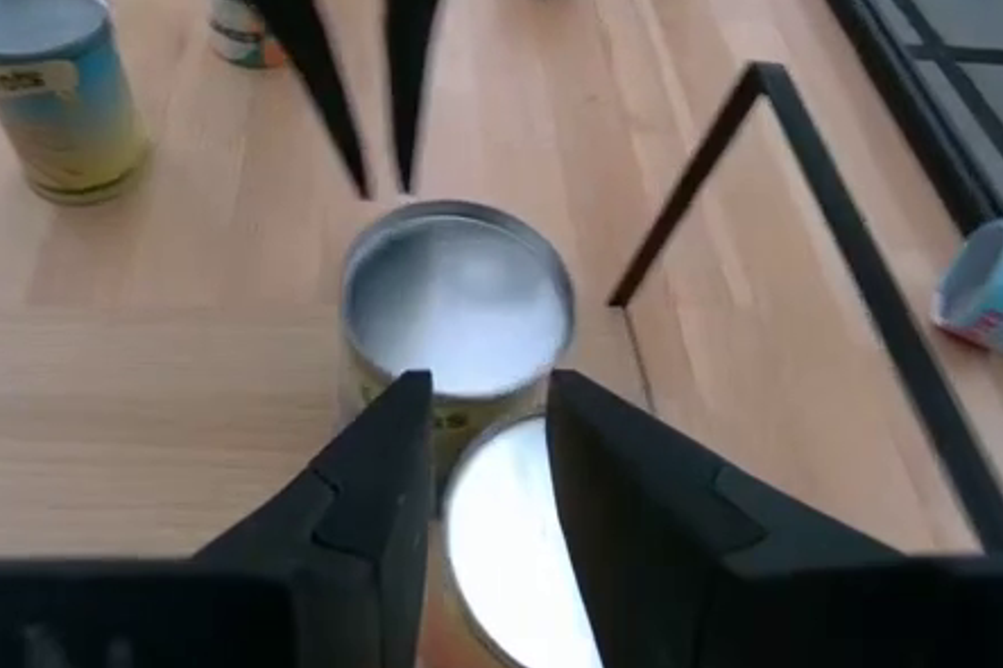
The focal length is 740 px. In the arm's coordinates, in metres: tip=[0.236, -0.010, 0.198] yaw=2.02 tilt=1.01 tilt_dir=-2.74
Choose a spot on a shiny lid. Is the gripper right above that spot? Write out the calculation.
Shiny lid: at (510, 569)
Where the gripper would land: (447, 550)
Error right in the picture ≈ 0.014 m
Error up in the picture ≈ -0.003 m
Picture right, in the arm's axes = (cos(yaw), sin(yaw)) = (cos(2.02), sin(2.02)) = (-0.434, 0.901)
Picture up, in the arm's axes = (-sin(yaw), cos(yaw)) = (-0.901, -0.434)
Move = error right * picture right + error up * picture up = 0.014 * (-0.434, 0.901) + (-0.003) * (-0.901, -0.434) = (-0.003, 0.014) m
Target = tip + move = (0.236, -0.010) + (-0.003, 0.014) = (0.233, 0.004) m
Distance to move = sqrt((-0.003)^2 + 0.014^2) = 0.014 m
Lined up (within 0.02 m)? 0.014 < 0.02, so yes
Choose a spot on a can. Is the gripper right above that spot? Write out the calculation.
Can: at (28, 23)
Where the gripper would land: (447, 550)
Error right in the picture ≈ -0.183 m
Error up in the picture ≈ 0.238 m
Picture right, in the arm's axes = (cos(yaw), sin(yaw)) = (cos(2.02), sin(2.02)) = (-0.434, 0.901)
Picture up, in the arm's axes = (-sin(yaw), cos(yaw)) = (-0.901, -0.434)
Move = error right * picture right + error up * picture up = -0.183 * (-0.434, 0.901) + 0.238 * (-0.901, -0.434) = (-0.135, -0.268) m
Target = tip + move = (0.236, -0.010) + (-0.135, -0.268) = (0.101, -0.278) m
Distance to move = sqrt((-0.135)^2 + (-0.268)^2) = 0.300 m
Lined up (within 0.02 m)? 0.300 >= 0.02, so no
